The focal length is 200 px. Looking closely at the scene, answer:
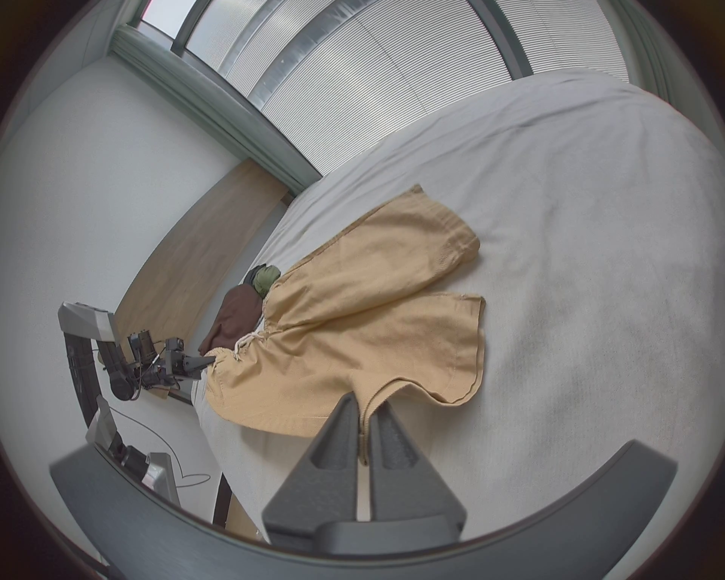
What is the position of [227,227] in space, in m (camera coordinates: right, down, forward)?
(-0.782, -0.366, 0.973)

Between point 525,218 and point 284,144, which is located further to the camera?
point 284,144

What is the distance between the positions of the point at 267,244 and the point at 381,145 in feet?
2.555

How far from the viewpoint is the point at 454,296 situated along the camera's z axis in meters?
0.190

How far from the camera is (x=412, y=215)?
0.295 meters

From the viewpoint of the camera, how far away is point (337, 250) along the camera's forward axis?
1.334 feet

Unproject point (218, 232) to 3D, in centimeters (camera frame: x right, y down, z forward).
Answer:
(-80.8, -33.0, 93.0)

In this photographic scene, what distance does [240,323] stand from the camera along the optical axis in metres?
0.514

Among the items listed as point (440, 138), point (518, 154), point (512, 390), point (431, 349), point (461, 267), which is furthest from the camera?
point (440, 138)

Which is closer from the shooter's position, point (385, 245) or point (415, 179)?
point (385, 245)

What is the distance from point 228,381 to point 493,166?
1.943ft

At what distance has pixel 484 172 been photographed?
26.6 centimetres

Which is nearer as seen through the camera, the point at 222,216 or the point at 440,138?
the point at 440,138

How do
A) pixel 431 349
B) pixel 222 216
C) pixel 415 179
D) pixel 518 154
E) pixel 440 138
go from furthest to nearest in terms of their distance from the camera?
pixel 222 216
pixel 440 138
pixel 415 179
pixel 518 154
pixel 431 349

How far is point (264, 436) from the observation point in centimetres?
25.7

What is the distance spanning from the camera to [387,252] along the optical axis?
29.4 centimetres

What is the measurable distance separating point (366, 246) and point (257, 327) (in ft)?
1.293

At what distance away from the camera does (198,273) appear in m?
0.825

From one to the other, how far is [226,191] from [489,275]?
1393 millimetres

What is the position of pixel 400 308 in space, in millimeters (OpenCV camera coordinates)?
(44, 21, 222)

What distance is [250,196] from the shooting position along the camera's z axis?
110.1 centimetres

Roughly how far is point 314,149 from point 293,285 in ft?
3.942

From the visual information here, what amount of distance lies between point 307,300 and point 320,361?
10.1 centimetres
